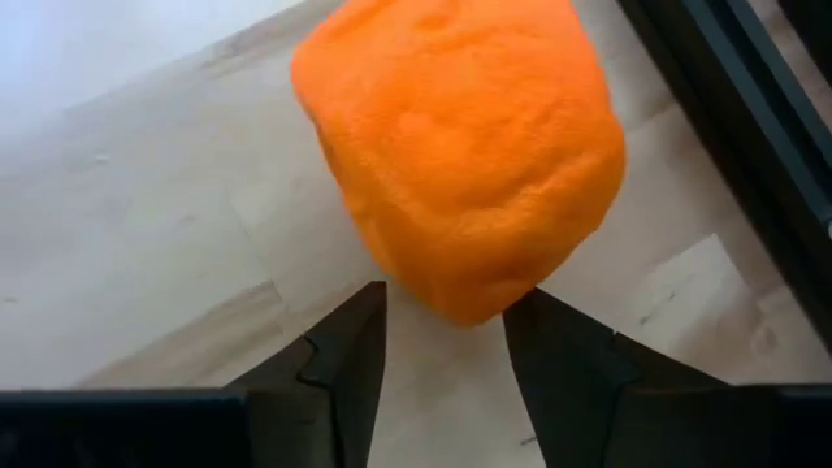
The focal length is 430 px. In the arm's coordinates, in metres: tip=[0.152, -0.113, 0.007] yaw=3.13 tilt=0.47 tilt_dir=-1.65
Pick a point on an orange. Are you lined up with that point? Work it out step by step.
Orange: pixel (455, 143)
Where the gripper would land: (454, 303)
Error right in the image ≈ -0.004 m
Error up in the image ≈ 0.029 m
Image right, in the arm's axes = (cos(yaw), sin(yaw)) = (cos(3.13), sin(3.13)) = (-1.000, 0.012)
Image up, in the arm's axes = (-sin(yaw), cos(yaw)) = (-0.012, -1.000)
Move = error right × image right + error up × image up = -0.004 × (-1.000, 0.012) + 0.029 × (-0.012, -1.000) = (0.004, -0.029) m
Goal = tip + move = (0.152, -0.113) + (0.004, -0.029) = (0.156, -0.142) m
Distance to move = √(0.004² + (-0.029)²) = 0.029 m
Lined up (within 0.02 m)? 0.029 ≥ 0.02, so no
